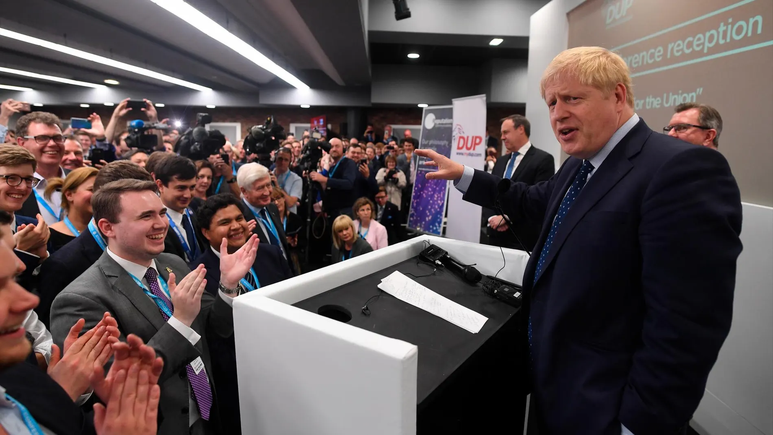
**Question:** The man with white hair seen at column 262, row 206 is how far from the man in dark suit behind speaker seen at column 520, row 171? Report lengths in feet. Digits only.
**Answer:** 5.5

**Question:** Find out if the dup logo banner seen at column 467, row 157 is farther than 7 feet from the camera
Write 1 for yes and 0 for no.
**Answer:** 1

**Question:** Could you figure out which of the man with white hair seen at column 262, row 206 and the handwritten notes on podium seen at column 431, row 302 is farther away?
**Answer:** man with white hair

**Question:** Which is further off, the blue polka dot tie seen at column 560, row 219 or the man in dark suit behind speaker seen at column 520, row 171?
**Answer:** man in dark suit behind speaker

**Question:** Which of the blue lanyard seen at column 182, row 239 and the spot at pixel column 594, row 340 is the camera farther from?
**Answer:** blue lanyard seen at column 182, row 239

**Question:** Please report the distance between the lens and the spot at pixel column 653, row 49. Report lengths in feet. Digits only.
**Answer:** 8.7

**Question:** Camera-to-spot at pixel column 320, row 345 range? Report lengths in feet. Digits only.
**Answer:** 3.6

